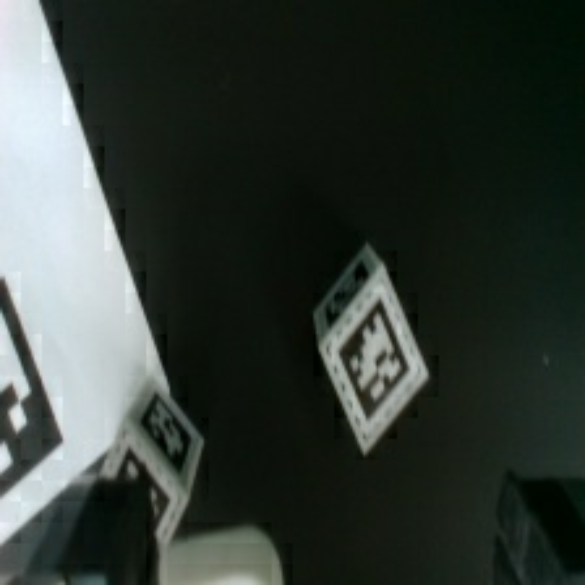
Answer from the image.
(1) Estimate the distance from the camera to the cube at column 366, row 346. Use millimetres.
Solution: 157 mm.
(2) Estimate the distance from the camera to the spot at column 346, row 84. Use millimetres.
Solution: 175 mm.
(3) Estimate the distance from the camera to the spot at column 351, row 121. Use millimetres.
Solution: 177 mm.
(4) Estimate the distance from the camera to the spot at column 487, row 453. Use millimetres.
Solution: 195 mm.
